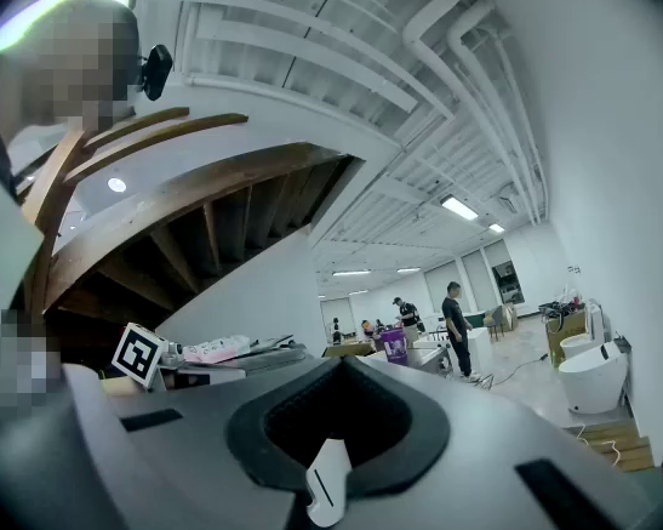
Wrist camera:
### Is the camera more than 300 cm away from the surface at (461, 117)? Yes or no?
No

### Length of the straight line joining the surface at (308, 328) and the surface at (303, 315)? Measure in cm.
Around 15 cm, point to point.

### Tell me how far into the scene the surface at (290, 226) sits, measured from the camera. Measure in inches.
It's roughly 86 in from the lens.

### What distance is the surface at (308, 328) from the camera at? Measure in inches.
Around 79 in.

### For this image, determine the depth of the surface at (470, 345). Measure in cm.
Looks like 248 cm.

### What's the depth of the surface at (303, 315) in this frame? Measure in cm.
Maybe 203 cm.

